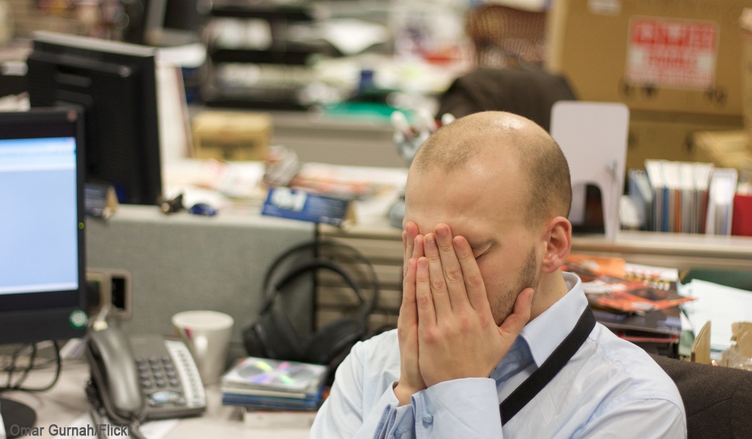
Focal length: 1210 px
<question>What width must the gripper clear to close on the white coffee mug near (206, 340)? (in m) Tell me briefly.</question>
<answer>Approximately 0.07 m.</answer>
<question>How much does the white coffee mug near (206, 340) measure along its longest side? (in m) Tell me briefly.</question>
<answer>I make the white coffee mug near (206, 340) about 0.11 m.</answer>
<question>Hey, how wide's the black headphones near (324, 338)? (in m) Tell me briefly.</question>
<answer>Somewhere near 0.17 m.</answer>
